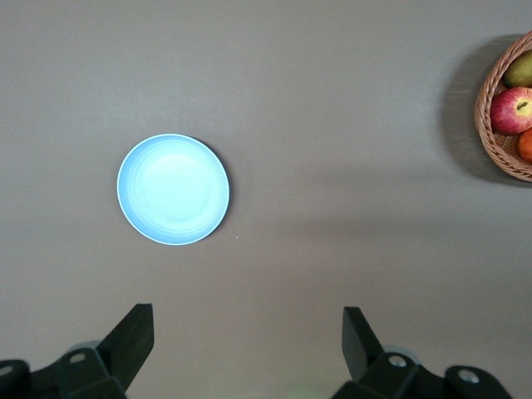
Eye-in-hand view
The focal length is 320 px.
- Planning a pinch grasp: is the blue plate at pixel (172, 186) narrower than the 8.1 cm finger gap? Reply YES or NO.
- NO
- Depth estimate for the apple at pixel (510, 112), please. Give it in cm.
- Approximately 49.4 cm
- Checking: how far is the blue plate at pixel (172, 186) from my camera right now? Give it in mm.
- Approximately 585 mm
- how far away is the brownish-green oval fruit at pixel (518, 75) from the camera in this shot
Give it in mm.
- Approximately 498 mm
